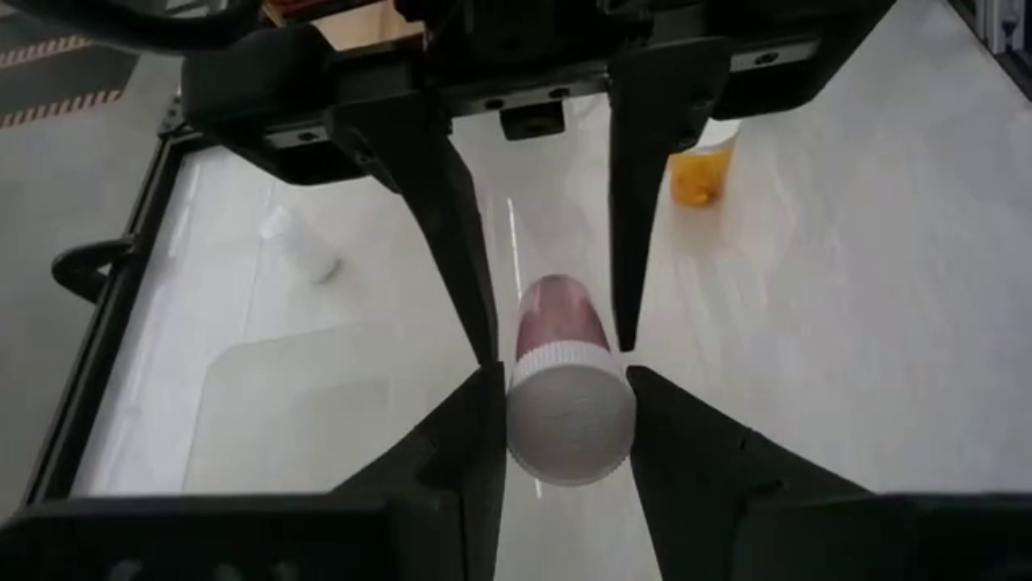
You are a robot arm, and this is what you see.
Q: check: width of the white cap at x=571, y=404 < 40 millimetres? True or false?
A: true
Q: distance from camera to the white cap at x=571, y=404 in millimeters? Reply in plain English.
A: The white cap at x=571, y=404 appears at a camera distance of 90 millimetres.
